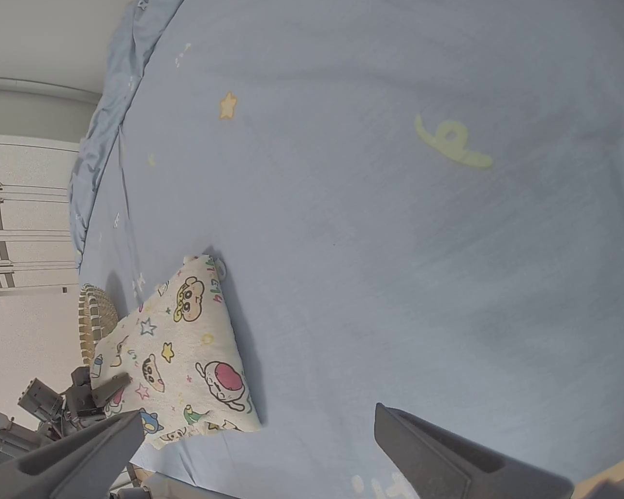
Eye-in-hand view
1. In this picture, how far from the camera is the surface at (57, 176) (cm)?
93.5 cm
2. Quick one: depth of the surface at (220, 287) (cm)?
23.9 cm
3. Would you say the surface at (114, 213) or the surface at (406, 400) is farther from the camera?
The surface at (114, 213)
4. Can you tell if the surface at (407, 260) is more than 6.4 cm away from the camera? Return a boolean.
True
